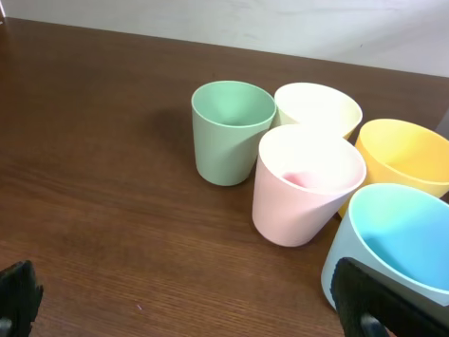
- A tight bounding box around the soft pink plastic cup near (311, 170) must grow to also include the green cup near (233, 105). Which side edge has to be pushed outward, the left or right one?
a: left
b: right
- a
- Would 'it's to the left of the round blue plastic cup near (406, 234)' be a correct hint for locating the soft pink plastic cup near (311, 170) in this photo?
a: yes
b: no
- a
- When the green cup near (233, 105) and the round blue plastic cup near (406, 234) are slid together sideways, which edge of the round blue plastic cup near (406, 234) makes contact, right or left?
a: left
b: right
- a
